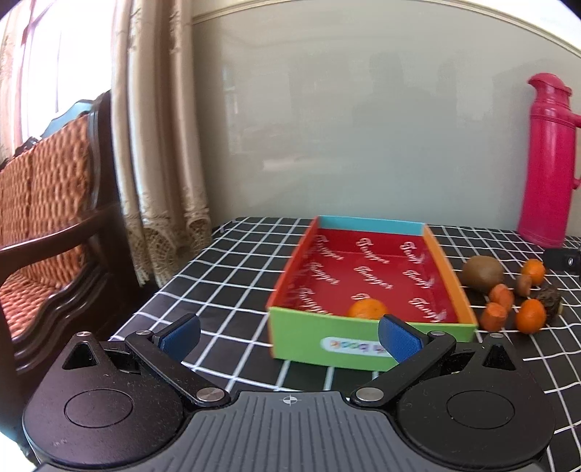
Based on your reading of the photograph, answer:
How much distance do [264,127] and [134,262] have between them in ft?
1.449

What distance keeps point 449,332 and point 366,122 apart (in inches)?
18.84

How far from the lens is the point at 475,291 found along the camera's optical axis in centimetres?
29.8

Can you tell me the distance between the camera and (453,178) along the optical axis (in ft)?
1.661

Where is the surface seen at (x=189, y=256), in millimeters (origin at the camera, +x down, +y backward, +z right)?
(15, -639, -251)

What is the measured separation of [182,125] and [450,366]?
62.0 cm

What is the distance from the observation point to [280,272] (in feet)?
1.217

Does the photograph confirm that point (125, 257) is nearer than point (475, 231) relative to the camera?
No

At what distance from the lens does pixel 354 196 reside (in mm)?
582

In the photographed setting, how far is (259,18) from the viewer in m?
0.456

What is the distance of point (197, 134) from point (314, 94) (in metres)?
0.275

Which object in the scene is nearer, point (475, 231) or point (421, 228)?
point (421, 228)

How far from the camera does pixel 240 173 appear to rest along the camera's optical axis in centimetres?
62.6

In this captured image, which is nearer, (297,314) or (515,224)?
(297,314)

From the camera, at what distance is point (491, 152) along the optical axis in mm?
454

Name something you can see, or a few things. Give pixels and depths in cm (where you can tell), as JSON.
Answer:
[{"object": "curtain", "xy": [159, 145], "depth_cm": 51.8}, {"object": "cardboard box", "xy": [370, 344], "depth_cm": 19.1}, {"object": "dark brown fruit", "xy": [549, 297]}, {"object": "kiwi", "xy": [483, 271], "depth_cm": 27.7}, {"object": "wooden sofa", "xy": [47, 218]}, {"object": "pink thermos", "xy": [548, 159]}]

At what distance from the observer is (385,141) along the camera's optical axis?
51.9cm

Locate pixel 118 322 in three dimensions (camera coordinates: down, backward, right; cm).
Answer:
(19.0, -59.5, -45.3)
